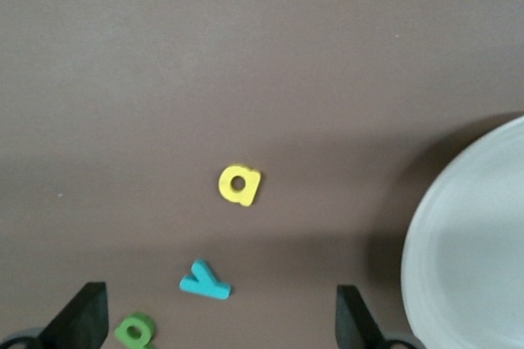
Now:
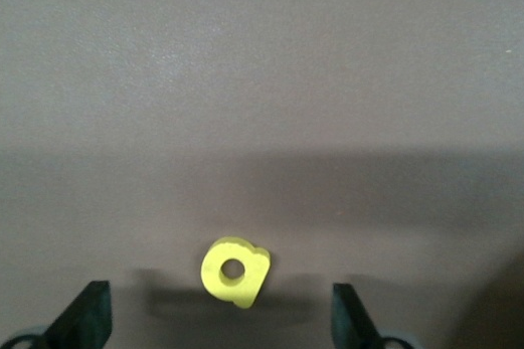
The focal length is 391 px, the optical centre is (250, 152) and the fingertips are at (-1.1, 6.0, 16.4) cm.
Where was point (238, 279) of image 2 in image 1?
[241, 188]
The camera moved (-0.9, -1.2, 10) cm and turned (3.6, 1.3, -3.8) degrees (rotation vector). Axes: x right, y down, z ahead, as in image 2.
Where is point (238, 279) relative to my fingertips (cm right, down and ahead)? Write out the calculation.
Match in image 1: (241, 188)
Lens distortion: small
Corrected for the turn = (241, 188) rotated by (-3.6, -1.3, 3.8) degrees = (229, 212)
Parallax in y = 212 - 279 = -67 px
Pixels from centre = 212 - 152 = 60 px
Depth = (focal length · move down - pixels from centre · move ahead) / parallax = (391 · (-1.2) - 60 · 10) / (-67) = (-469.2 - 600) / (-67) = -1069.2 / (-67) = 16.0 cm
Right of the camera = (x - centre x) · depth / focal length = (238 - 250) · 16.0 / 391 = -0.5 cm
Down from the camera = (y - centre y) · depth / focal length = (279 - 152) · 16.0 / 391 = 5.2 cm
From the fingertips = (right, down, depth) - fingertips = (-0.5, 5.2, 16.0) - (-1.1, 6.0, 16.4) = (0.6, -0.8, -0.4) cm
Would closing now pinch that exact spot? yes
